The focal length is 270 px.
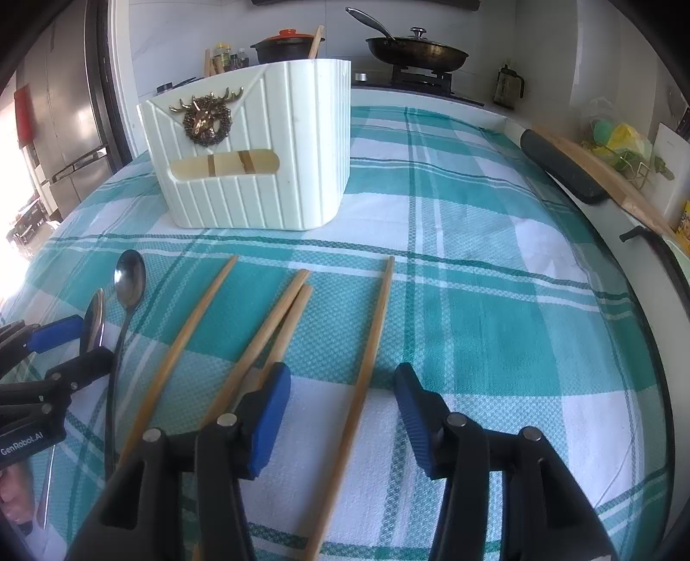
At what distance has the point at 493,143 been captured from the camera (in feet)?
1.320

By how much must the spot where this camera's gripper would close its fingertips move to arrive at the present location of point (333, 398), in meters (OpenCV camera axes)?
(-0.004, 0.010, -0.012)

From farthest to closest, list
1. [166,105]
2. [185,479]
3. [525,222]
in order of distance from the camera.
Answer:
[525,222]
[166,105]
[185,479]

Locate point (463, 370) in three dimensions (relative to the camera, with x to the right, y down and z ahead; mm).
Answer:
(63, 37, 122)

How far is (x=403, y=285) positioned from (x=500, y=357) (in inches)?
2.85

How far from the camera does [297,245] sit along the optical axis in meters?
0.183

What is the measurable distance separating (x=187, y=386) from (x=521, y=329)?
195 mm

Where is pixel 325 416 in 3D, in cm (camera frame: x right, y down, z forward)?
(-0.7, 5.3, 11.1)

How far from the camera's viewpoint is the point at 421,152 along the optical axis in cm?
30.9

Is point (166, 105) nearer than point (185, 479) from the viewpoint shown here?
No

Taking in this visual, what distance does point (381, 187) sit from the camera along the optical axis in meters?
0.238

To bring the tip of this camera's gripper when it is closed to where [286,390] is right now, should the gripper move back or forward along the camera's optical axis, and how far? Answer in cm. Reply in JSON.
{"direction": "back", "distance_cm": 2.2}

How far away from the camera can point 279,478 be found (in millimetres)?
92

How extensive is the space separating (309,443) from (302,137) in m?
0.165

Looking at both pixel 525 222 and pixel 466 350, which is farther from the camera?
pixel 525 222

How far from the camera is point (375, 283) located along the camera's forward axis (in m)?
0.161

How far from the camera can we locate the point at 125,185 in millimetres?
311

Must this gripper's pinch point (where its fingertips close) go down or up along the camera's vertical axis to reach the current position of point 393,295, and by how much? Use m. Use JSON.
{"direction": "up", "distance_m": 0.038}

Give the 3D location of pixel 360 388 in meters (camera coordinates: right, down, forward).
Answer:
(0.009, 0.042, 0.118)

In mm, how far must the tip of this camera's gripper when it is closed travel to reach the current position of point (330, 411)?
22

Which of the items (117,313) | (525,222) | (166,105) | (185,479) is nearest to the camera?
(185,479)

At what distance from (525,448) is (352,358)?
0.091 meters

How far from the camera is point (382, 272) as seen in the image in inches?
6.55

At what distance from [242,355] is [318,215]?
0.114 m

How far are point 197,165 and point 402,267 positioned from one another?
16.5 cm

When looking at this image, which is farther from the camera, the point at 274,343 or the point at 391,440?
the point at 274,343

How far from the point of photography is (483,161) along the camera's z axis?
1.017ft
